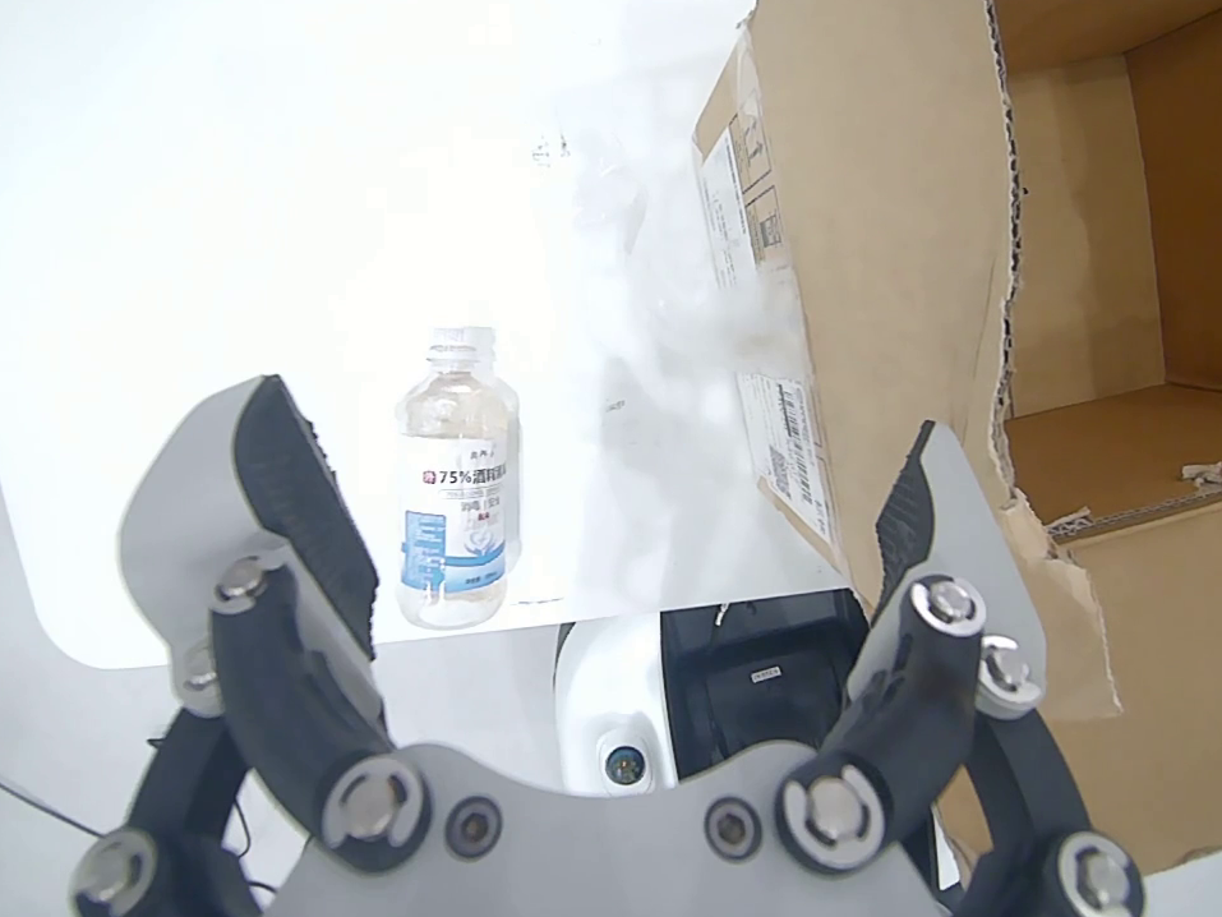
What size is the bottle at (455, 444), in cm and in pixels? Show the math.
Physical span ≈ 17.7 cm
Edges: (455, 328), (455, 627)
Span in the image = 627 - 328 = 299 px
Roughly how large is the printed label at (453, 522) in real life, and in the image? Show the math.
Physical span ≈ 8.9 cm
Edges: (453, 439), (453, 591)
Span in the image = 591 - 439 = 152 px
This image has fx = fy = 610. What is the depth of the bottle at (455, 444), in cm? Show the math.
Depth = focal length × physical span / span in the image = 610 × 17.7 / 299 = 36.1 cm
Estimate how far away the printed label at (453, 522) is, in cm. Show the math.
Depth = focal length × physical span / span in the image = 610 × 8.9 / 152 = 35.7 cm
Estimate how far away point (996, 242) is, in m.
0.111
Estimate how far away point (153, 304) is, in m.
0.383
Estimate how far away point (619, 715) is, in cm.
72.1
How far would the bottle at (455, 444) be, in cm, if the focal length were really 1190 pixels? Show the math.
Depth = focal length × physical span / span in the image = 1190 × 17.7 / 299 = 70.4 cm
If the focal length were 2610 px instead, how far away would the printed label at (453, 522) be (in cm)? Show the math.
Depth = focal length × physical span / span in the image = 2610 × 8.9 / 152 = 152.8 cm
